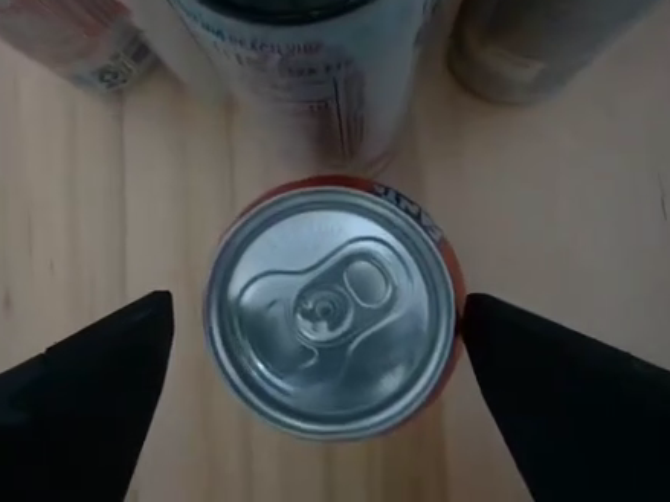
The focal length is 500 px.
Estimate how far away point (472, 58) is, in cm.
19.6
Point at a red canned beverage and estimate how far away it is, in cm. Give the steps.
Position in the image: (335, 293)
Endpoints: (321, 440), (345, 177)
Span in pixels = √((345 − 321)² + (440 − 177)²) = 264 px
Actual span ≈ 5.3 cm
Depth = focal length × actual span ÷ span in pixels = 500 × 5.3 ÷ 264 = 10.0 cm
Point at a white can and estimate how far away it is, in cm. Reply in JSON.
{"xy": [315, 58], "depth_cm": 8.7}
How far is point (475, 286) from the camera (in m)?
0.211
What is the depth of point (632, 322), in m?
0.201
